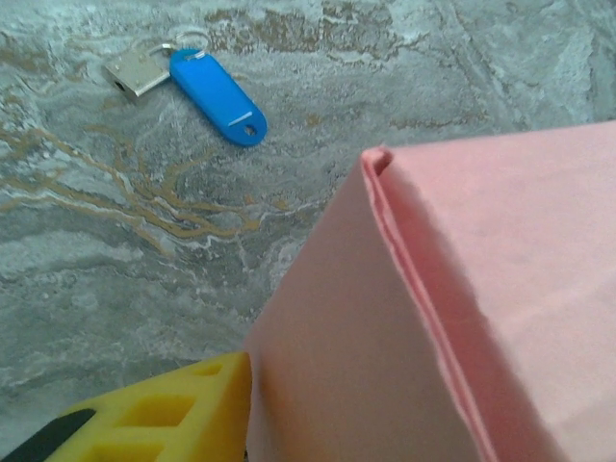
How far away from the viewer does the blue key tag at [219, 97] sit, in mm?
153 mm

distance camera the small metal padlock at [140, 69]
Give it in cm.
14.3 cm

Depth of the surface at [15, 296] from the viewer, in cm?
10.8 cm

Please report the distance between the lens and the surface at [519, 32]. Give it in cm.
28.9 cm

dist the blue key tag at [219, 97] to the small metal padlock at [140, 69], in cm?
3.1 cm

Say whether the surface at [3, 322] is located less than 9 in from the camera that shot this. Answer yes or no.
yes

